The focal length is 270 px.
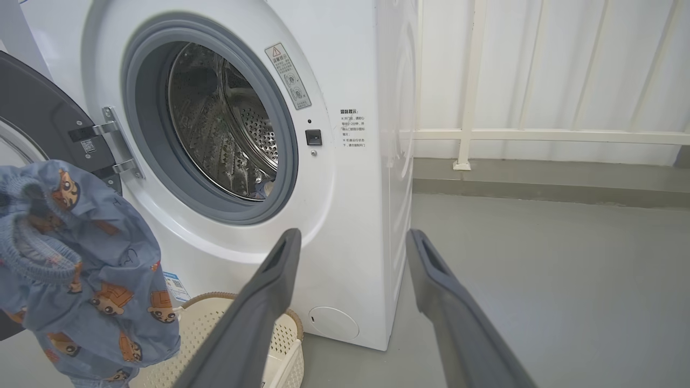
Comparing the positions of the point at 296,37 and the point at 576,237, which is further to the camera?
the point at 576,237

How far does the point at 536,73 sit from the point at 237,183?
3.278 ft

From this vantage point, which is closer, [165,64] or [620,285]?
[165,64]

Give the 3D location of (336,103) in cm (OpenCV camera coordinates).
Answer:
(-0.9, -10.3, 29.9)

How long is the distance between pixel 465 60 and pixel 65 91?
1.031 metres

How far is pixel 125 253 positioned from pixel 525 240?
0.897 meters

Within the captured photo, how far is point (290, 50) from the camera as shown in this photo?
30.0cm

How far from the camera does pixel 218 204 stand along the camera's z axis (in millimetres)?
498

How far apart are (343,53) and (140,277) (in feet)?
1.074

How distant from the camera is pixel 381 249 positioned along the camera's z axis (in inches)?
15.05

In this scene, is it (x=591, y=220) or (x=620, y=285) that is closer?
(x=620, y=285)

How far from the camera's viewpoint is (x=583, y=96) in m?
0.840

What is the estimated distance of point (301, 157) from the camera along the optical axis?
368mm

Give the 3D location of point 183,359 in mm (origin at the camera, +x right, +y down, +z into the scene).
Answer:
(-314, 324, 502)

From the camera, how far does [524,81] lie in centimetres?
87.2

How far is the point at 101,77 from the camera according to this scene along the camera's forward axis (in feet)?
1.331

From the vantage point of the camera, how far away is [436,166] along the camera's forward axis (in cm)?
106.9
